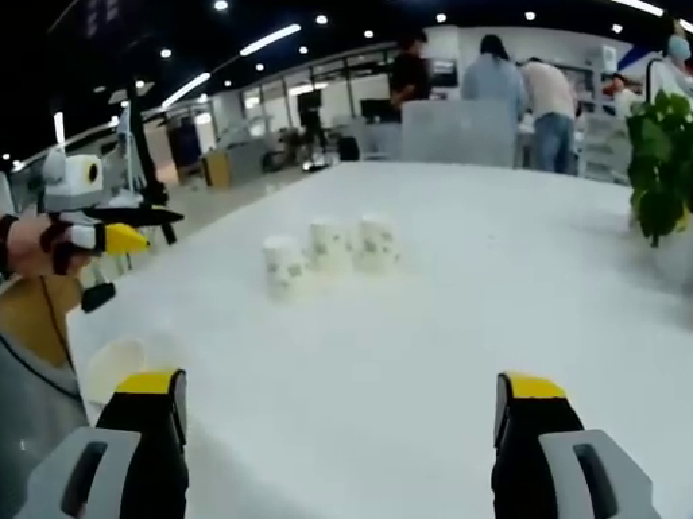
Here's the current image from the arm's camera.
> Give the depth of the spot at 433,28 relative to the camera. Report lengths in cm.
362.6 cm.
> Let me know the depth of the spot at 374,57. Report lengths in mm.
The camera is 4690 mm from the spot at 374,57.
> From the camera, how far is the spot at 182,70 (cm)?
That's 396.4 cm.
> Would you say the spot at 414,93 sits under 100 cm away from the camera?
No
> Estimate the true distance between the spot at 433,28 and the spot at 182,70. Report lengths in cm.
It comes to 475.3 cm.
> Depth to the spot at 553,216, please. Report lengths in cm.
About 50.7 cm from the camera.
